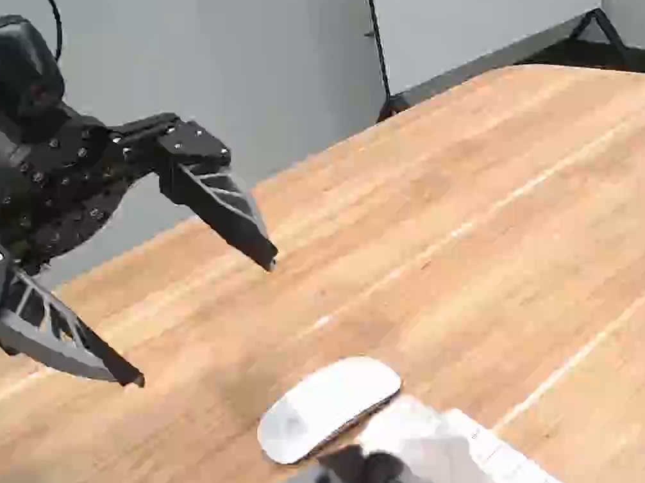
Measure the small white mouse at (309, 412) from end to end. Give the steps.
Physical size ≈ 11.2 cm
Opposite edges: (261, 446), (383, 363)
Size in the image = √((383 − 261)² + (446 − 363)²) = 148 px
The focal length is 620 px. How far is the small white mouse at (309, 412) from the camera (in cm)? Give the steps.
Distance from the camera = focal length × physical size ÷ size in the image = 620 × 11.2 ÷ 148 = 46.9 cm
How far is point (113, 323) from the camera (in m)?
0.62
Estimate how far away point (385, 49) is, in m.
2.00
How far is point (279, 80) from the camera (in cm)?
206.5
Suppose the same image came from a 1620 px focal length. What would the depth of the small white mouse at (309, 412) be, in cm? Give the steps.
Distance from the camera = focal length × physical size ÷ size in the image = 1620 × 11.2 ÷ 148 = 122.6 cm
